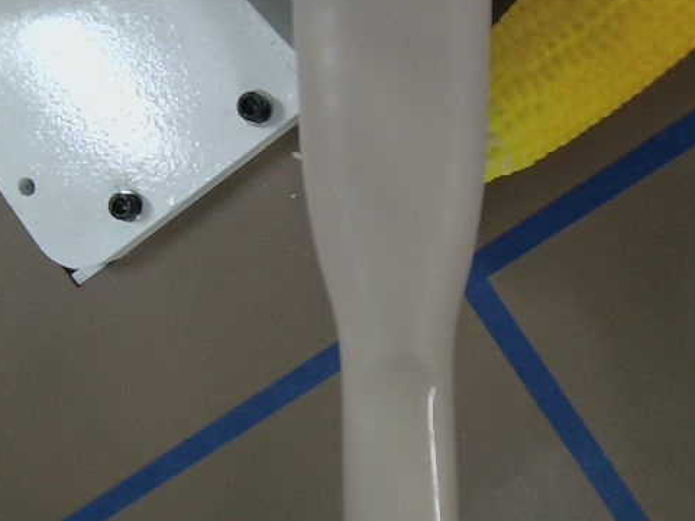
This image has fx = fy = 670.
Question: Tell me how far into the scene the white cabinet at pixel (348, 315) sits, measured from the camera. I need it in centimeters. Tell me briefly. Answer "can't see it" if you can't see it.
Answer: can't see it

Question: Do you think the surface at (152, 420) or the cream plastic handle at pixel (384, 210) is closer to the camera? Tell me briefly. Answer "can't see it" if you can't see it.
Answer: Pretty sure it's the cream plastic handle at pixel (384, 210).

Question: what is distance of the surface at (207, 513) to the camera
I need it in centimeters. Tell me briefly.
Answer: Looks like 27.0 centimetres.

